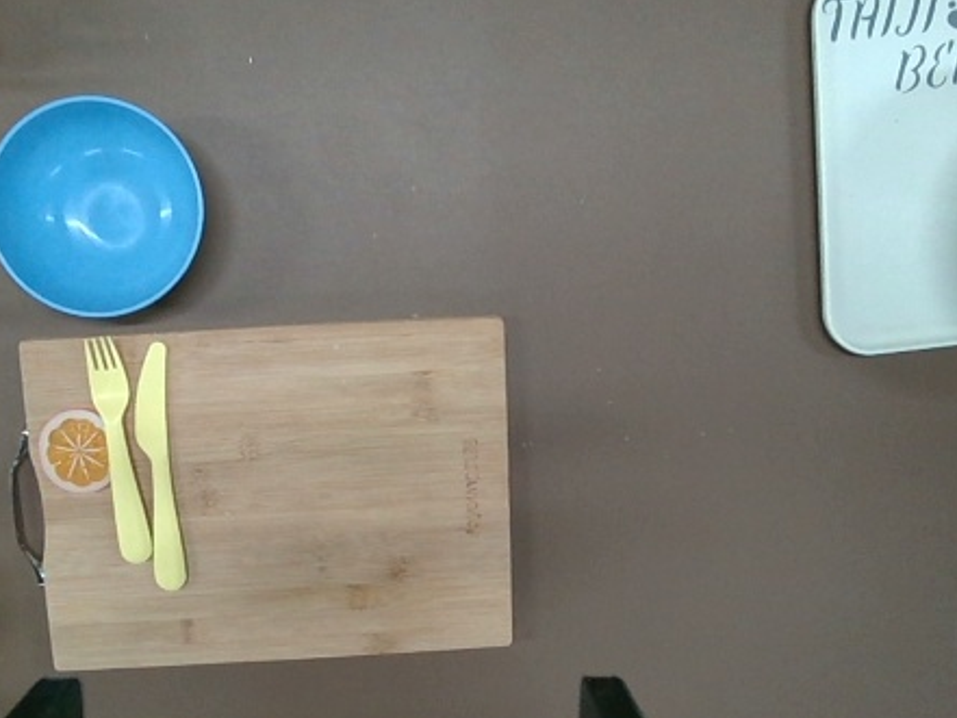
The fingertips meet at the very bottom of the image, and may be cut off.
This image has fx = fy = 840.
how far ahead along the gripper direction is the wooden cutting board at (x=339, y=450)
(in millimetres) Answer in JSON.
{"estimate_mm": 416}

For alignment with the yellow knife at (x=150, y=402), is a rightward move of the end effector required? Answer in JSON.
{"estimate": false}

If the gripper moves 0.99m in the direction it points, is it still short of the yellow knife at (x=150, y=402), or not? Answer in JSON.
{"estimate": false}

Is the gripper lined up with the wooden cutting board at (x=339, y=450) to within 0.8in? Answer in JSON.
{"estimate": false}

